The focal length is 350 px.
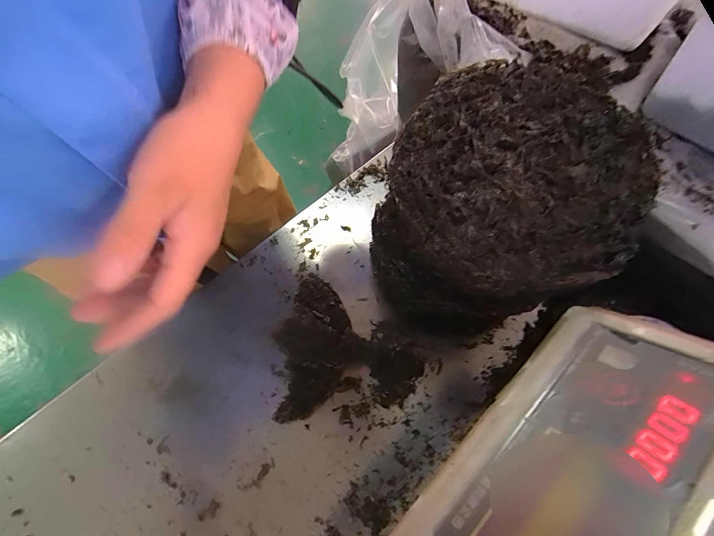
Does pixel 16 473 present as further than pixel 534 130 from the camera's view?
Yes

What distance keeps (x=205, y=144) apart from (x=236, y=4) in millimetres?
92

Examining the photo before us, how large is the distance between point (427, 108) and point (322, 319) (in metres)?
0.279

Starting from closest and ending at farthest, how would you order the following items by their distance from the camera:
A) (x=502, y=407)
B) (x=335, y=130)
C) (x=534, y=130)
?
(x=502, y=407) → (x=534, y=130) → (x=335, y=130)

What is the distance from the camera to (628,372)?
0.731 ft

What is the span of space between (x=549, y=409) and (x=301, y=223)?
1.322 feet

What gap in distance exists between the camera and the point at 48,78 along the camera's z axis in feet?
0.507

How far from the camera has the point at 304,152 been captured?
1431 millimetres

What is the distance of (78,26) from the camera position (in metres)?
0.157

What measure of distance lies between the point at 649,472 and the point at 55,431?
579 millimetres

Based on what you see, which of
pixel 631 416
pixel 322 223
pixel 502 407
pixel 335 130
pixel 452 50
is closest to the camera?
pixel 631 416

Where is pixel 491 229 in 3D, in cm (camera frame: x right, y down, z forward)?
(10.8, -3.1, 27.5)

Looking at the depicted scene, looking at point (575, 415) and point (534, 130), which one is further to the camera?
point (534, 130)

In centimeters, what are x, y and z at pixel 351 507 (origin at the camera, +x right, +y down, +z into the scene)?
(-0.6, 26.5, 38.3)

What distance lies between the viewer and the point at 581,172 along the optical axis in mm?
283

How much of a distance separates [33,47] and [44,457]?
474 mm

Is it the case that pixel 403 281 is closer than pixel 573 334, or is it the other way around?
pixel 573 334

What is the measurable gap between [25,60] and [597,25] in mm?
669

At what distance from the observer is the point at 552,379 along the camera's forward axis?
241 millimetres

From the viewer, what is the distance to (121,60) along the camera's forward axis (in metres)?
0.175

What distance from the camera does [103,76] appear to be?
0.563 feet

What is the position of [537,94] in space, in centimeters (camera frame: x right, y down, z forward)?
(15.9, -15.3, 30.5)

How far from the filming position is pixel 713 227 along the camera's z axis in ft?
1.112
